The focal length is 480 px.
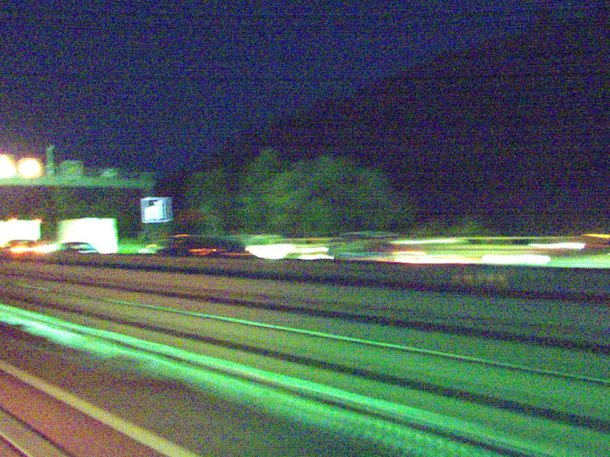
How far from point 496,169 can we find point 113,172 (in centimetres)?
6105

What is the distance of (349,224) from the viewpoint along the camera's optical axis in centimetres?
3728

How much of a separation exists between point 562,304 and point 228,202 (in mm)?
44514

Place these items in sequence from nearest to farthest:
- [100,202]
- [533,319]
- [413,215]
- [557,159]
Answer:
[533,319] → [413,215] → [100,202] → [557,159]

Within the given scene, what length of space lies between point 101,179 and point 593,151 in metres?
67.1

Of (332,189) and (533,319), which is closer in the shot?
(533,319)

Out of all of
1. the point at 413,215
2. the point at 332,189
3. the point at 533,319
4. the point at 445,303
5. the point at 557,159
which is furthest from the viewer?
the point at 557,159

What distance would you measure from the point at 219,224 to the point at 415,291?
44.7 m

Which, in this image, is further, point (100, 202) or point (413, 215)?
point (100, 202)

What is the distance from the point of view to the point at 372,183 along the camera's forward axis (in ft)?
122

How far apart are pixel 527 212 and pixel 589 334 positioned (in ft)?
227

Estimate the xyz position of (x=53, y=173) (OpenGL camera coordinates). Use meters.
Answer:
(-22.56, 4.82, -42.89)

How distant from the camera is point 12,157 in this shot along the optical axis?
3992 centimetres

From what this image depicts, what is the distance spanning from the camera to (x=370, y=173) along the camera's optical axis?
37.4 meters

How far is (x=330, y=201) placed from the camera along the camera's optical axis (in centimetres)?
3854

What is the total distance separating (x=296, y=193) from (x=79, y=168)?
2081 centimetres

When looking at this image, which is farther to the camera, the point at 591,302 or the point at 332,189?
the point at 332,189

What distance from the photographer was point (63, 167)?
140ft

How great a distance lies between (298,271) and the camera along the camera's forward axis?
331 cm

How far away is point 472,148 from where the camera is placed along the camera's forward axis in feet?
255

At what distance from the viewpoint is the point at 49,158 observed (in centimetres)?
4253

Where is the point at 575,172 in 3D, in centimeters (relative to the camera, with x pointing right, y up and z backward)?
(3741, 759, -6739)

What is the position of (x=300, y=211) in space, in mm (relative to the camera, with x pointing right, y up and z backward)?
(-396, 1344, -39420)
